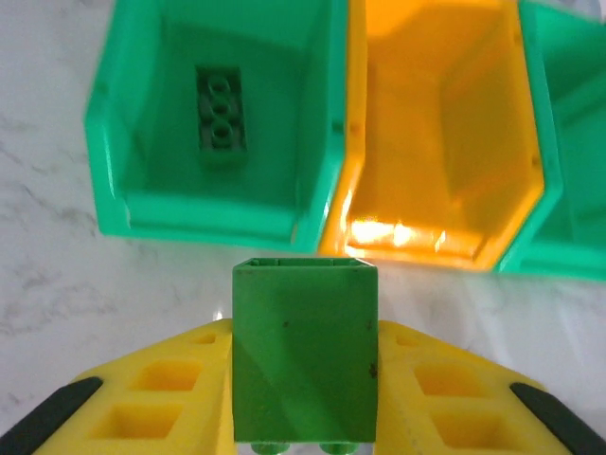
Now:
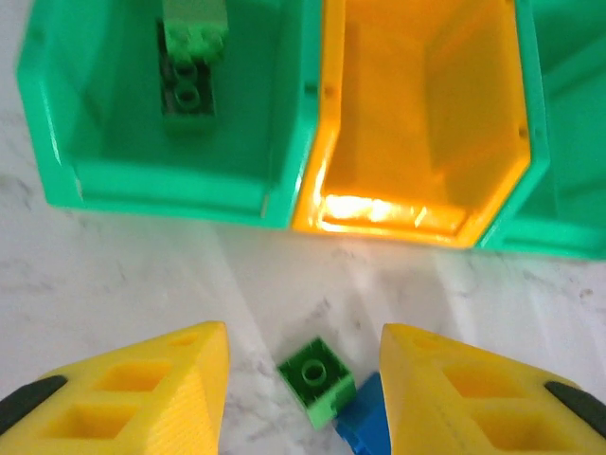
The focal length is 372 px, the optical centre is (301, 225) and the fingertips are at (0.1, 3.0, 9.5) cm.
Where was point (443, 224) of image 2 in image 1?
[462, 248]
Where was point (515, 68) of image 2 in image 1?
[527, 101]
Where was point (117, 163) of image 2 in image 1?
[164, 195]
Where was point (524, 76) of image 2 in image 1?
[535, 107]
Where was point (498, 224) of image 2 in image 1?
[516, 247]
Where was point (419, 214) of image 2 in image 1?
[439, 239]
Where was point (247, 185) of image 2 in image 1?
[278, 213]
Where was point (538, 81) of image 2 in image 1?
[550, 111]
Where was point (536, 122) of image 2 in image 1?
[548, 151]
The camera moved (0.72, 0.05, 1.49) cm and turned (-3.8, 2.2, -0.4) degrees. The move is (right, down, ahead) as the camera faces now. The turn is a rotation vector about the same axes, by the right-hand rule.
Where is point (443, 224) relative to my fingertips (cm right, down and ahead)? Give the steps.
Same point in image 1: (462, 248)
Lens distortion: small
Corrected for the turn = (462, 248) rotated by (3.8, -2.2, 0.4) degrees = (445, 224)
Disparity in x = 445 - 443 = 2 px, too small to triangulate
Depth by eye ≈ 22.5 cm
Right of the camera = (x - centre x) · depth / focal length = (443 - 301) · 22.5 / 372 = 8.6 cm
Down from the camera = (y - centre y) · depth / focal length = (224 - 225) · 22.5 / 372 = -0.1 cm
From the fingertips = (right, down, depth) - fingertips = (8.6, -0.1, 22.5) - (0.1, 3.0, 9.5) = (8.5, -3.1, 13.0) cm
Between the fingers? no
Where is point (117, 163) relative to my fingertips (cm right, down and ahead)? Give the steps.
Same point in image 1: (164, 195)
Lens distortion: small
Corrected for the turn = (164, 195) rotated by (3.8, -2.2, 0.4) degrees = (147, 168)
Disparity in x = 147 - 117 = 30 px
Pixels from centre = 147 - 301 = -154 px
Depth = (focal length · move right - pixels from centre · move ahead) / disparity = (372 · 0.72 - (-154) · 1.49) / 30 = (267.84 - (-229.46)) / 30 = 497.3 / 30 = 16.6 cm
Right of the camera = (x - centre x) · depth / focal length = (117 - 301) · 16.6 / 372 = -8.2 cm
Down from the camera = (y - centre y) · depth / focal length = (163 - 225) · 16.6 / 372 = -2.8 cm
From the fingertips = (right, down, depth) - fingertips = (-8.2, -2.8, 16.6) - (0.1, 3.0, 9.5) = (-8.3, -5.8, 7.1) cm
Between the fingers? no
